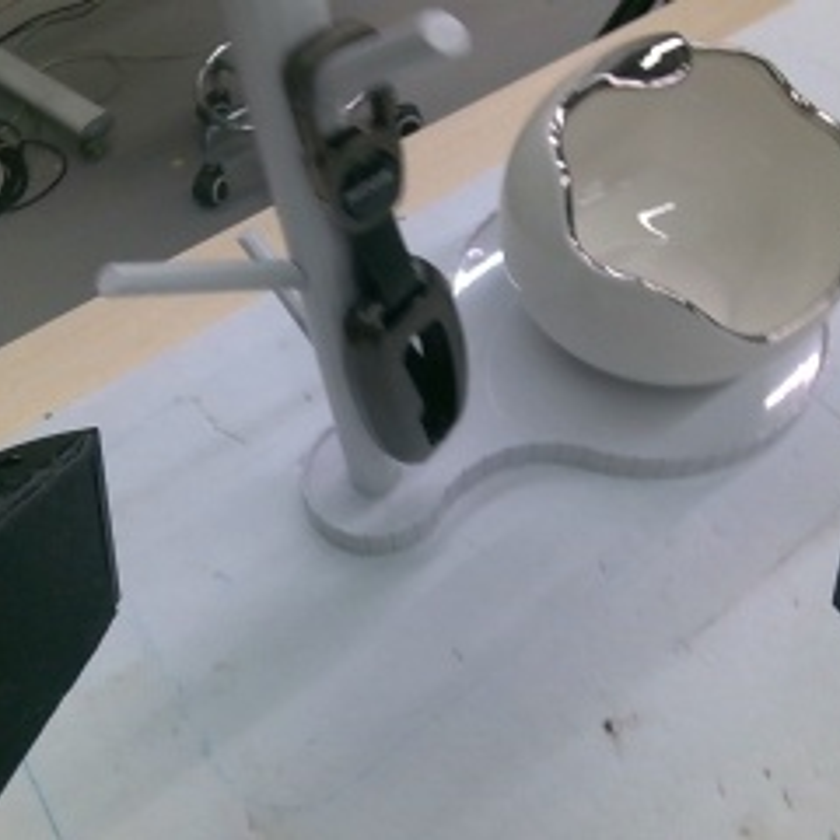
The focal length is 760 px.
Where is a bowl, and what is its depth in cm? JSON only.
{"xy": [684, 183], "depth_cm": 32.3}
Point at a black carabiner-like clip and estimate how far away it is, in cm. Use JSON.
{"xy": [400, 327], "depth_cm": 20.7}
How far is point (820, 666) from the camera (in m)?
0.268
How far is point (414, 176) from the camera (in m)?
0.431
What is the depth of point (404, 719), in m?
0.267
